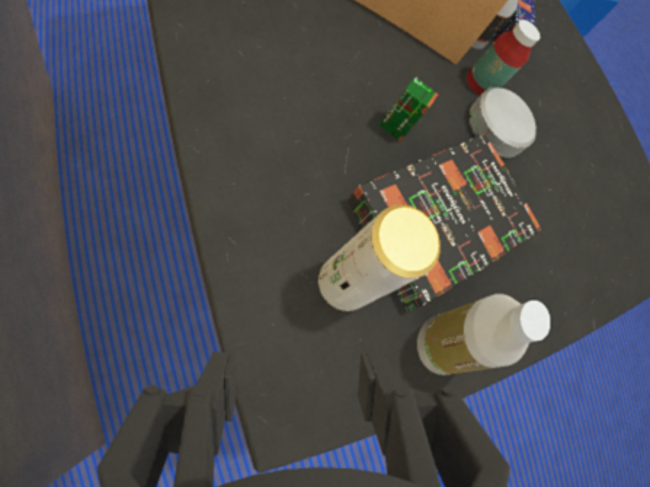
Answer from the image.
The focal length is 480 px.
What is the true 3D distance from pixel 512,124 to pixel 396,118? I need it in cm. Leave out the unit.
15.6
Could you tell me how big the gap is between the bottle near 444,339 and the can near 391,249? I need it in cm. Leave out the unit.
6.1
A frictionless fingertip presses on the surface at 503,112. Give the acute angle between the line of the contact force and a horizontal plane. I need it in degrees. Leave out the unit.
90
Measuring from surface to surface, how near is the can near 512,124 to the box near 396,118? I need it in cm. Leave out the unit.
8.7
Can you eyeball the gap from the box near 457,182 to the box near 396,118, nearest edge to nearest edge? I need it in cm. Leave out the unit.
3.6
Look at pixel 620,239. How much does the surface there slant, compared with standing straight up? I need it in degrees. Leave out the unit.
90
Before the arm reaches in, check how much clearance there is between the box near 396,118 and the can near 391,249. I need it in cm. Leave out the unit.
14.9
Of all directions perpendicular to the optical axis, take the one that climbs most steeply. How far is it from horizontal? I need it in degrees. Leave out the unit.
25
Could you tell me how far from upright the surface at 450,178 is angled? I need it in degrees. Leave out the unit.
90
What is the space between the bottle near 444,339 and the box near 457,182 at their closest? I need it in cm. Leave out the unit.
1.7
